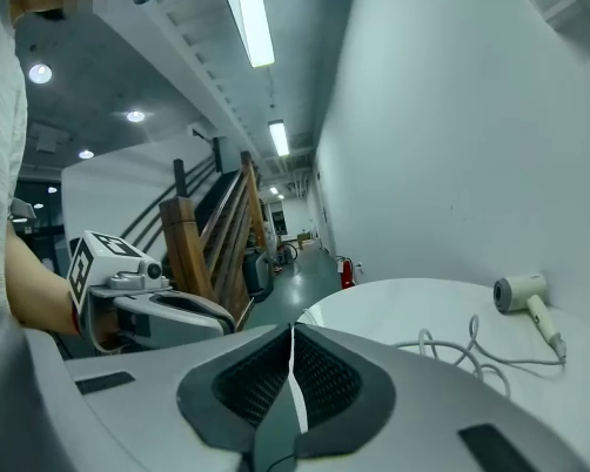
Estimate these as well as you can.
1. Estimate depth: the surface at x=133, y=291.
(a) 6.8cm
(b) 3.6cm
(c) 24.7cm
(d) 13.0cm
(d)
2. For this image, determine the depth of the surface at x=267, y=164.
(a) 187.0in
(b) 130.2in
(b)
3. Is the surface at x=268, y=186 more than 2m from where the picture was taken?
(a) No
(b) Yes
(b)
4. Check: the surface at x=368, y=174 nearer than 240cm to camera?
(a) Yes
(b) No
(a)
